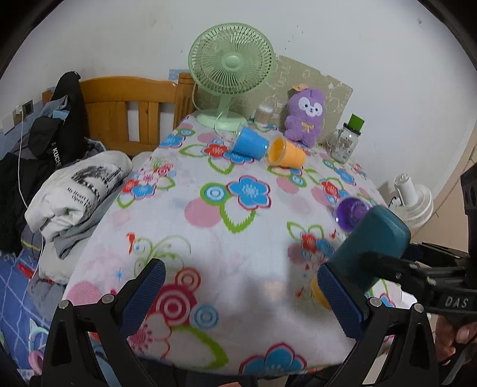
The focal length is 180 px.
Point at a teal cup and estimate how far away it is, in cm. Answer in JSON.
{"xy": [372, 241], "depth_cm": 12.6}
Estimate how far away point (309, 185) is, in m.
0.41
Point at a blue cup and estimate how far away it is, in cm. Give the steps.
Pixel: (249, 144)
Edge pixels: (245, 157), (257, 133)
Apparent size = √((257 − 245)² + (157 − 133)²) = 27 px
Physical size ≈ 6.3 cm
Depth = focal length × physical size ÷ apparent size = 180 × 6.3 ÷ 27 = 42.0 cm
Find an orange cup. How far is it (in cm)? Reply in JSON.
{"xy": [286, 153], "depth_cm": 38.3}
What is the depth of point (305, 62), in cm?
46.9
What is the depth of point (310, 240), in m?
0.29
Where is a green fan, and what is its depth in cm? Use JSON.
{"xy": [231, 71], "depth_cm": 35.6}
